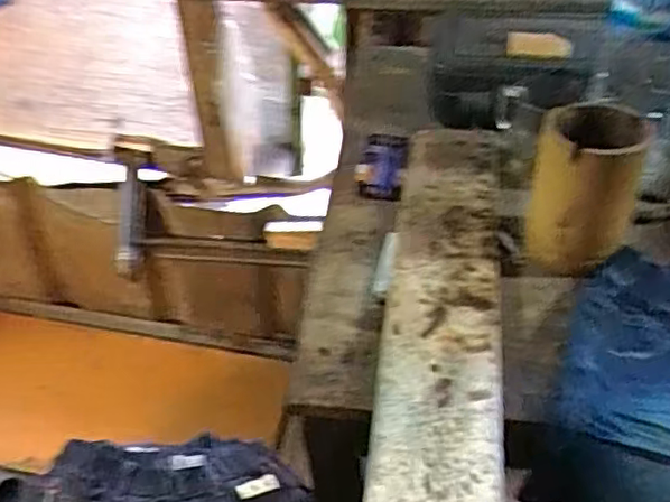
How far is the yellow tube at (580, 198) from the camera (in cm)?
64.0
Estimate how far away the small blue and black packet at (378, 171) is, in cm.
78.5
